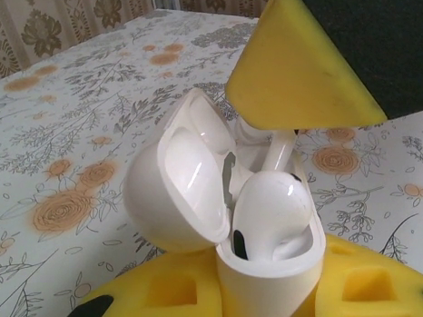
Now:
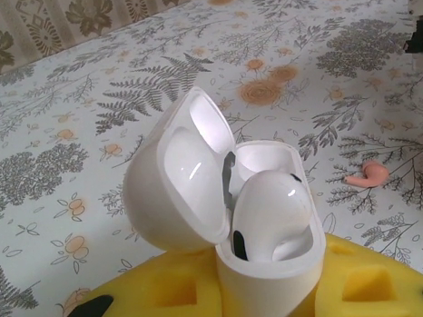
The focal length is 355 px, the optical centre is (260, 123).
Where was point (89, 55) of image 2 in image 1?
out of view
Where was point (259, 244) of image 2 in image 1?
moved
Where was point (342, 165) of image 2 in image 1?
hidden
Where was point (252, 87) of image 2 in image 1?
[51, 205]
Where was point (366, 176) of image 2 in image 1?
hidden
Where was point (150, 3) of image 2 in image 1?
out of view
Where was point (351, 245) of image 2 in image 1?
on the gripper
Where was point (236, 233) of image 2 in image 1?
on the gripper
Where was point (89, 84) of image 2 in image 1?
out of view
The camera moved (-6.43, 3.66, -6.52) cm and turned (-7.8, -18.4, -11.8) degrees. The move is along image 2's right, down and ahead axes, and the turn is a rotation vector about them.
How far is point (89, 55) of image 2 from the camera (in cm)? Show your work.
In image 1: out of view, so can't triangulate
Estimated depth ≈ 45.4 cm
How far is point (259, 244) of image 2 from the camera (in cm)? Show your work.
In image 1: it moved, so can't triangulate
Estimated depth ≈ 6.5 cm
